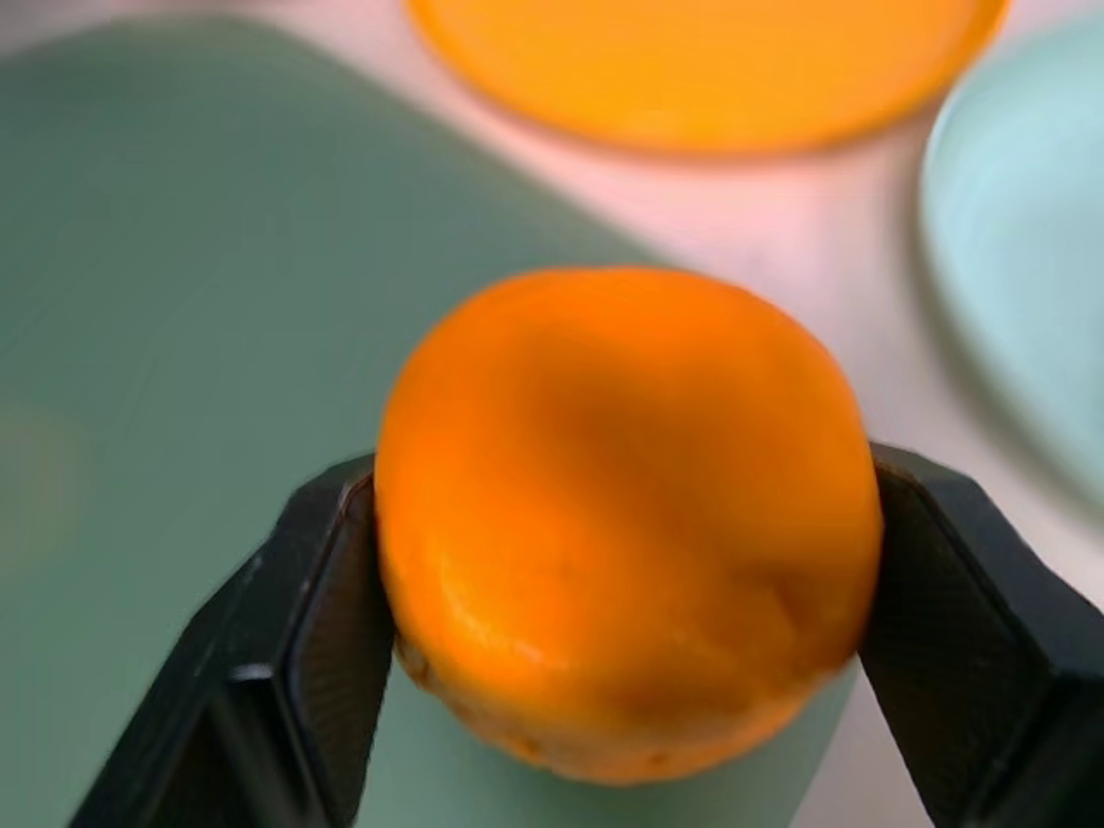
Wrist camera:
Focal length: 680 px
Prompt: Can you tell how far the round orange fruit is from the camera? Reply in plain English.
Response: 6.7 centimeters or so.

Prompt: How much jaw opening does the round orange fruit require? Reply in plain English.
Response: Somewhere near 5.4 centimeters.

